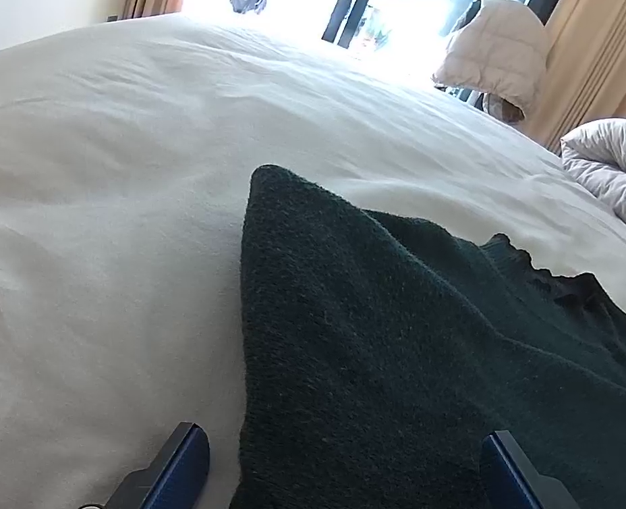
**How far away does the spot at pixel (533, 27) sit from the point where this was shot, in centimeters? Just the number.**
164.6

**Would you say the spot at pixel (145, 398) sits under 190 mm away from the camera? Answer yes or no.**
yes

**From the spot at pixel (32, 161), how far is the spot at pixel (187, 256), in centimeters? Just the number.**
11.8

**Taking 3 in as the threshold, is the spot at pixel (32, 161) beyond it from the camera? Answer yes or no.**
yes

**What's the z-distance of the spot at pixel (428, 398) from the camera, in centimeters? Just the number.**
14.4

